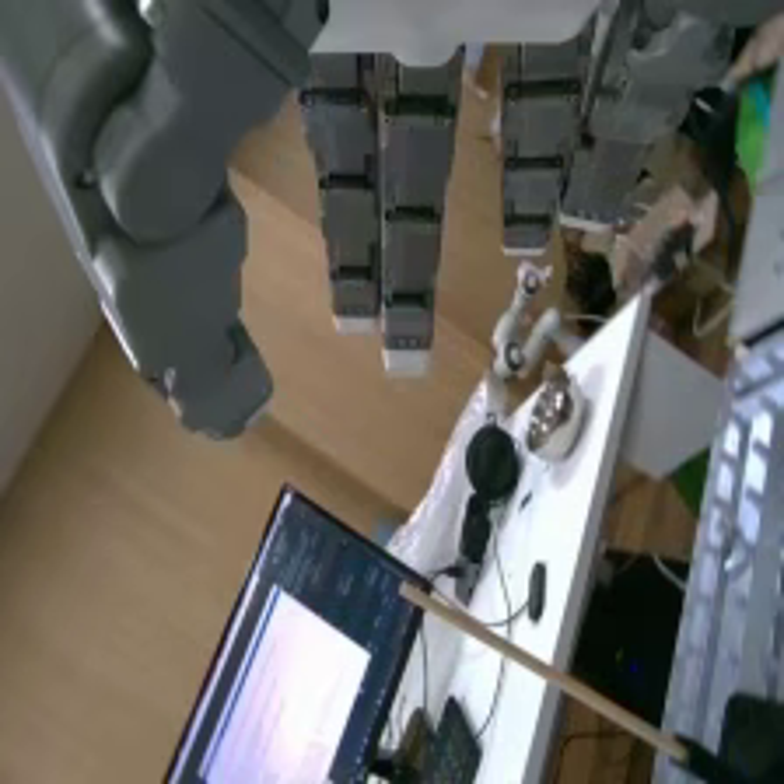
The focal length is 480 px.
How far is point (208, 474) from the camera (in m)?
2.569
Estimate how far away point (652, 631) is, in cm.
82.0
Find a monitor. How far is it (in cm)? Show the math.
Pixel: (302, 680)
Endpoints: (226, 634), (389, 699)
Apparent size = √((389 − 226)² + (699 − 634)²) = 175 px
Actual size ≈ 31.6 cm
Distance = focal length × actual size ÷ apparent size = 480 × 31.6 ÷ 175 = 86.7 cm
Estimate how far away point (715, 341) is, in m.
1.759
